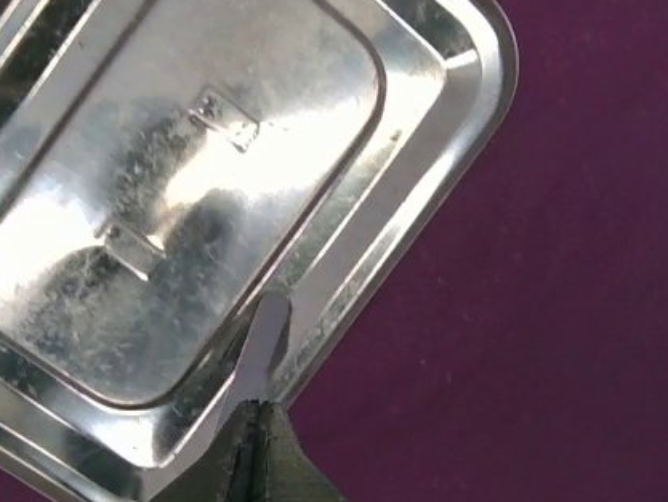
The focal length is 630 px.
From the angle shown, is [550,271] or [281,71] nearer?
[281,71]

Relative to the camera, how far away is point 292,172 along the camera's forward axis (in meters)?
0.239

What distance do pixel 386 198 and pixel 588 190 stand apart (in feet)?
0.276

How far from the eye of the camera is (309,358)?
0.243 metres

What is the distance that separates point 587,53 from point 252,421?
0.683 ft

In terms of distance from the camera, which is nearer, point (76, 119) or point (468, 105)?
point (76, 119)

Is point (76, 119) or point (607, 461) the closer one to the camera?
point (76, 119)

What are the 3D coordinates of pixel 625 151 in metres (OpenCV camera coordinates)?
(0.118, -0.040, 0.263)

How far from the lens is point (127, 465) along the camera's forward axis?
0.765 ft

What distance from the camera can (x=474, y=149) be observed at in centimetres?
25.0

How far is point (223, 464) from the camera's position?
0.099 metres

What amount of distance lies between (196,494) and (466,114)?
0.197m

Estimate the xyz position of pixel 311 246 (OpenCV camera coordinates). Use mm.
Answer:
(-9, -2, 241)

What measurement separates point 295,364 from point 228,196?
7.0cm

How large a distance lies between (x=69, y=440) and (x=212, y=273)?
8.5cm

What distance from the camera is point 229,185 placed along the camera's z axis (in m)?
0.235

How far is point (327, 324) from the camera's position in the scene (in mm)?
243

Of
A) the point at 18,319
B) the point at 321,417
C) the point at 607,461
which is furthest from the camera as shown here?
the point at 607,461

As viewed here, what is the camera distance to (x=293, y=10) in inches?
9.29

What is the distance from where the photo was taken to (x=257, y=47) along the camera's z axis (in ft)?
0.769

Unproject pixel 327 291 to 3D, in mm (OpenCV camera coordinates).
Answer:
(-3, 16, 243)

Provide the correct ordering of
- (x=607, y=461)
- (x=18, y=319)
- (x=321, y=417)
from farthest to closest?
1. (x=607, y=461)
2. (x=321, y=417)
3. (x=18, y=319)

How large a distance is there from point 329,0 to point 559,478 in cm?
21.6
